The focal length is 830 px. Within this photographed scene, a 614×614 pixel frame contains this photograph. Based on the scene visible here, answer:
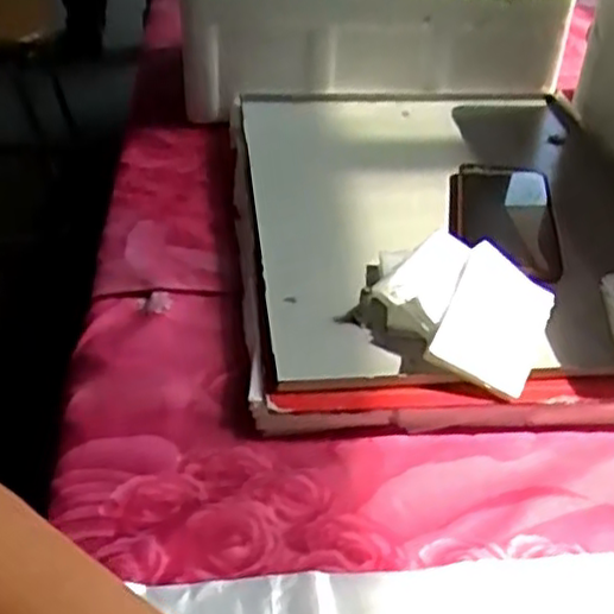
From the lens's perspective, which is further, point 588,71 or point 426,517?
point 588,71

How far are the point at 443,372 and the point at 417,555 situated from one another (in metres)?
0.120

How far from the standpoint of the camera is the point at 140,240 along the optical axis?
2.346 ft

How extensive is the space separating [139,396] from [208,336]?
0.244 feet

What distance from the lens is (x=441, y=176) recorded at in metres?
0.723

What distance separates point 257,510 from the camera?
1.534 feet

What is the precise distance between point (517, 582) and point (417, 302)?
0.186 metres

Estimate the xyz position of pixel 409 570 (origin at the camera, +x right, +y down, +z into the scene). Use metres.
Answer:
(0.055, 0.142, 0.442)

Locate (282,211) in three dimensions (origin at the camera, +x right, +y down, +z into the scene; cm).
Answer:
(-2.5, -9.5, 82.8)

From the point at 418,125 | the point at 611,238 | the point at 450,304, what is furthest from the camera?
the point at 418,125

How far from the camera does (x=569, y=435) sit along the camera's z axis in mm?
527

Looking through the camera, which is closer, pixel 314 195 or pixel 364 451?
pixel 364 451

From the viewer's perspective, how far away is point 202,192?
30.67 inches

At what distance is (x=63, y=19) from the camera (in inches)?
101.78

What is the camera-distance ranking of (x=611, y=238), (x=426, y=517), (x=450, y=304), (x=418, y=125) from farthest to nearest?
(x=418, y=125) > (x=611, y=238) > (x=450, y=304) > (x=426, y=517)

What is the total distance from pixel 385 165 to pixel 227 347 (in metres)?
0.245

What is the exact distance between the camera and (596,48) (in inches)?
31.83

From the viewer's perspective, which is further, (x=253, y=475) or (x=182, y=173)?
(x=182, y=173)

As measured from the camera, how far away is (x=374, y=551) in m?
0.456

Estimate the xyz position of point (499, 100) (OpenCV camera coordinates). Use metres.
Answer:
(0.195, -0.209, 0.837)

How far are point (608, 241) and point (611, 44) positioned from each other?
0.626ft

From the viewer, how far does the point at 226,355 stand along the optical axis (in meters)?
0.579

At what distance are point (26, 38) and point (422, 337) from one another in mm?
1333
